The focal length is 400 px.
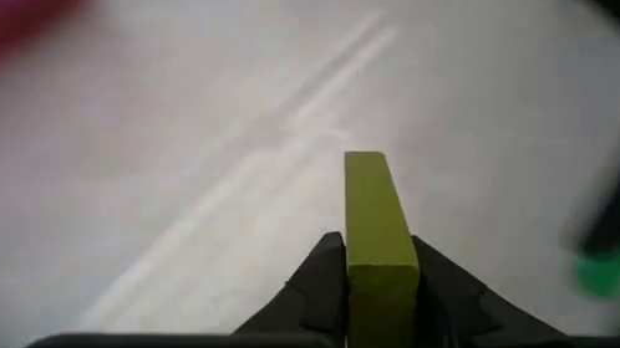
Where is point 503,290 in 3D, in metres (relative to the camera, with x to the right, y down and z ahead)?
(0.136, 0.082, 0.275)

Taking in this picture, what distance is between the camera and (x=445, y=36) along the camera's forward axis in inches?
14.29

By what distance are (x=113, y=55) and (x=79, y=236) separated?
5.01 inches

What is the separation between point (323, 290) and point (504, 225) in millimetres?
268

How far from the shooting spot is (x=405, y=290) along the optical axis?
0.268ft

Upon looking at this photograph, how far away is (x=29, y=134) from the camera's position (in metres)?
0.246

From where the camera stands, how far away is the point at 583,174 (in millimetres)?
336

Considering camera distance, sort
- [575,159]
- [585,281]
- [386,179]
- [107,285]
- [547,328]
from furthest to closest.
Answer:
[575,159], [585,281], [107,285], [386,179], [547,328]

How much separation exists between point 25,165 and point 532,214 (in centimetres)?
34.8

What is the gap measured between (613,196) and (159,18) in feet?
0.978

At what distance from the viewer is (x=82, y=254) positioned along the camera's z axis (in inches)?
8.90

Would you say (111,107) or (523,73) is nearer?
(111,107)

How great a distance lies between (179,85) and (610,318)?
14.00 inches

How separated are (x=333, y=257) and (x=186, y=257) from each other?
0.172 meters

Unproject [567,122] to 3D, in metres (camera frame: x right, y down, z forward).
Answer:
(0.233, -0.047, 0.356)

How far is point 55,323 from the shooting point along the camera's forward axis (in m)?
0.210

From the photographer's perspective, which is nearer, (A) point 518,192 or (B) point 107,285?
(B) point 107,285

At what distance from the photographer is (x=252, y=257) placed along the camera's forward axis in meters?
0.246

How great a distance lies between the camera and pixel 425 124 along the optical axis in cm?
31.8

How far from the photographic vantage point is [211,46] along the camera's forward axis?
0.301m

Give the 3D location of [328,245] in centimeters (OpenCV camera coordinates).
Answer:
(0.4, 1.7, 9.6)

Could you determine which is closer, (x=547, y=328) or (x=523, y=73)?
(x=547, y=328)

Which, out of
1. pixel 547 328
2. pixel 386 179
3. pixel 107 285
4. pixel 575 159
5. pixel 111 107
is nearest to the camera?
pixel 547 328
